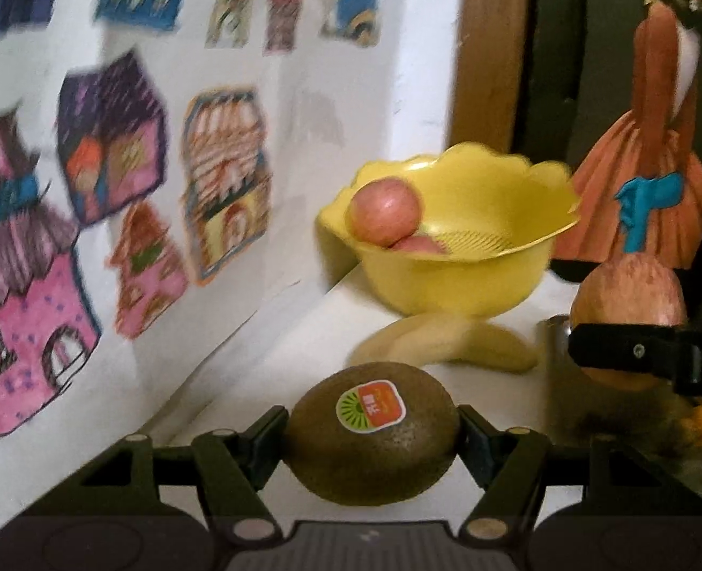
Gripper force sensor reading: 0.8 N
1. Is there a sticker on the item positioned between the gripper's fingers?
Yes, there is.
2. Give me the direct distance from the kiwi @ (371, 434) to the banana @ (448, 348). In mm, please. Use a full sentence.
The vector from the kiwi @ (371, 434) to the banana @ (448, 348) has a length of 177 millimetres.
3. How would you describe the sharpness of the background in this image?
Slightly soft and grainy.
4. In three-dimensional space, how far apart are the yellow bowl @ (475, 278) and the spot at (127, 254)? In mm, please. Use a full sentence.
Taking depth into account, the yellow bowl @ (475, 278) and the spot at (127, 254) are 214 millimetres apart.
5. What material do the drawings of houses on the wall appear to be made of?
They appear to be made of coloured paper cut-outs.
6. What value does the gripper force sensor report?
The gripper force sensor reports 0.8 N.
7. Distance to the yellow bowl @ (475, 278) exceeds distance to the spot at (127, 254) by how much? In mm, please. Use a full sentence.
From the camera, the yellow bowl @ (475, 278) is more distant than the spot at (127, 254) by 113 millimetres.
